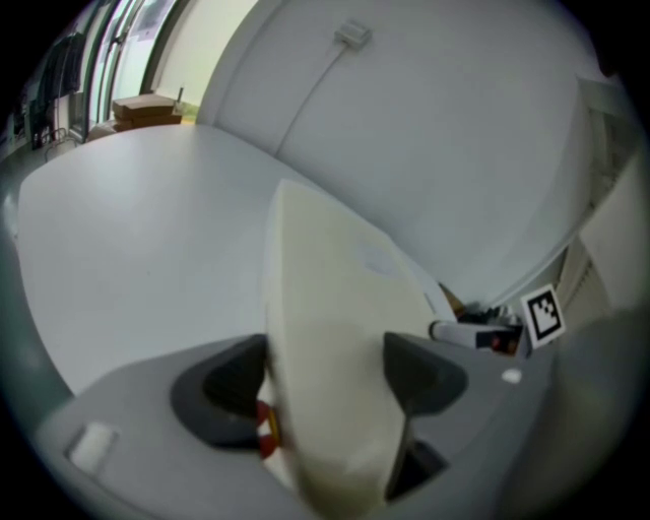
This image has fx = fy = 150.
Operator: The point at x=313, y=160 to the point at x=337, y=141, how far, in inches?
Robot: About 4.2 in
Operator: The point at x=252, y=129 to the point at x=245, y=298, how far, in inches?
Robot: About 23.8 in
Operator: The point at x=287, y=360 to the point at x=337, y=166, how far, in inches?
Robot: About 22.6 in
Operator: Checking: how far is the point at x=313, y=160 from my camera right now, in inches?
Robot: About 19.2 in
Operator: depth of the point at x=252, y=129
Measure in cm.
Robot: About 41.7 cm
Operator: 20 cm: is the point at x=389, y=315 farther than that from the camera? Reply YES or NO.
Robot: NO
